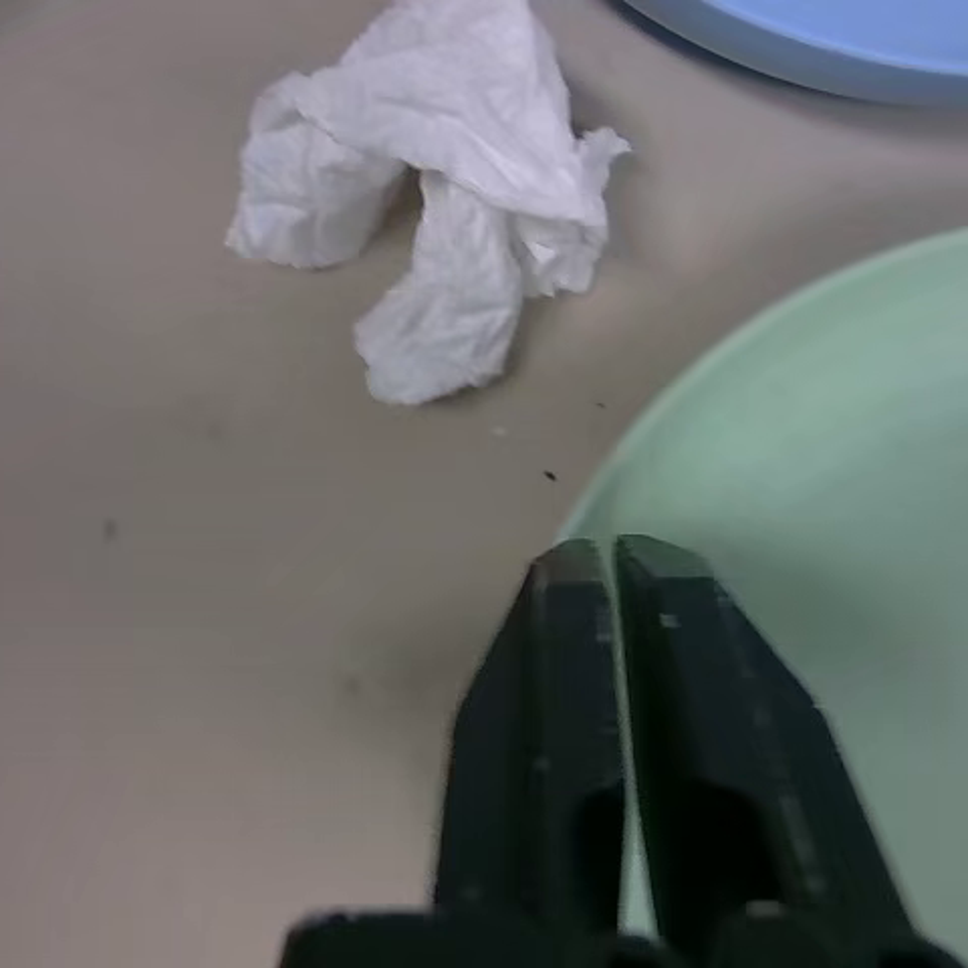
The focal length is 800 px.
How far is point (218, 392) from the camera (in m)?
0.13
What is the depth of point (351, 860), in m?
0.11
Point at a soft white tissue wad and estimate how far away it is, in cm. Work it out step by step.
Position in the image: (450, 91)
Edges: (326, 68), (544, 295)
Size in the image = √((544 - 326)² + (295 - 68)²) = 315 px
Actual size ≈ 4.6 cm
Distance = focal length · actual size / size in the image = 800 · 4.6 / 315 = 11.7 cm
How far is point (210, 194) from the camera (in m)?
0.14
